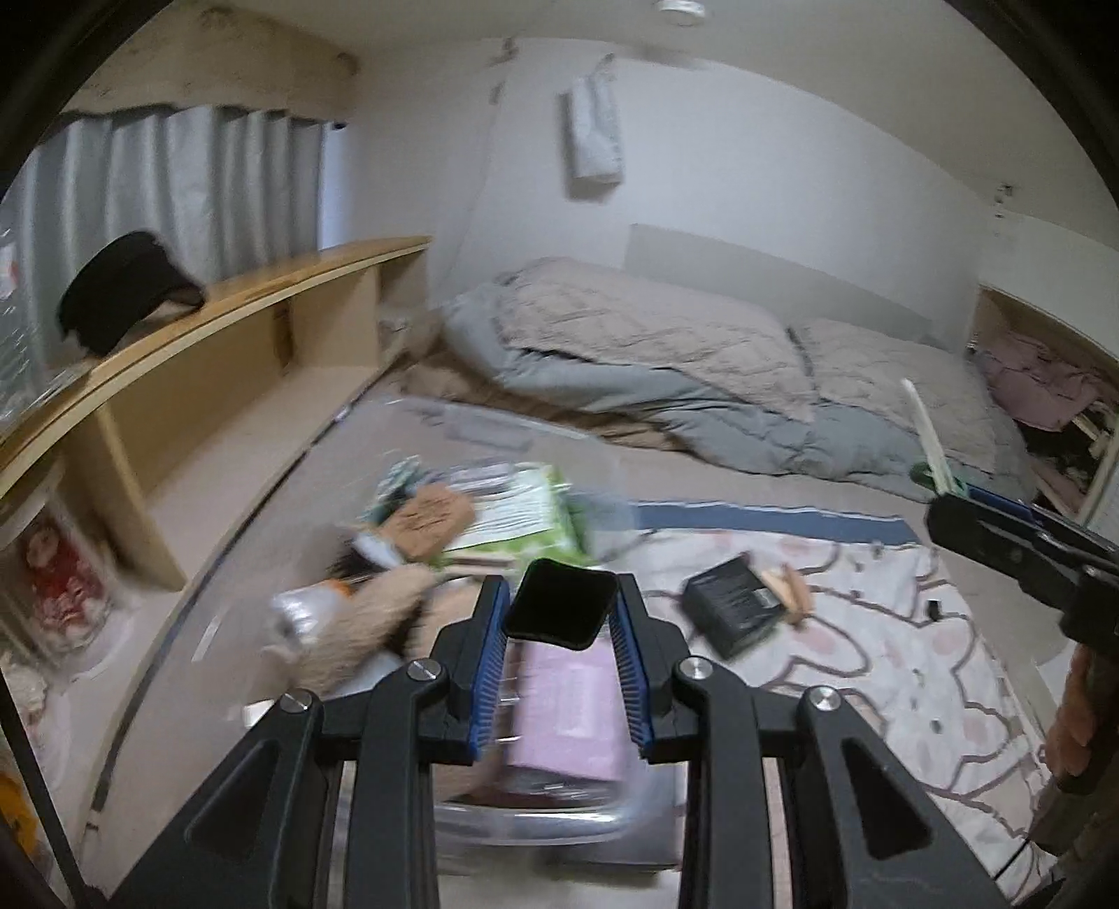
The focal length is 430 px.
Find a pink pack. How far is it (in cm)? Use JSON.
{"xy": [571, 707], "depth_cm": 21.5}
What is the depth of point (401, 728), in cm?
6.2
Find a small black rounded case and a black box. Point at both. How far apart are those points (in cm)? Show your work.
Small black rounded case: at (561, 603), depth ≈ 10.4 cm
Black box: at (731, 602), depth ≈ 44.5 cm
Gap across the image ≈ 22.7 cm
Depth gap = 44.5 − 10.4 = 34.1 cm
Total distance = √(gap across the image² + depth gap²) = √(22.7² + 34.1²) = 41.0 cm
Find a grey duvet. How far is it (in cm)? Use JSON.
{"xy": [665, 364], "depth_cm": 78.4}
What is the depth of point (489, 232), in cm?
103.8
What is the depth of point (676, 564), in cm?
53.7
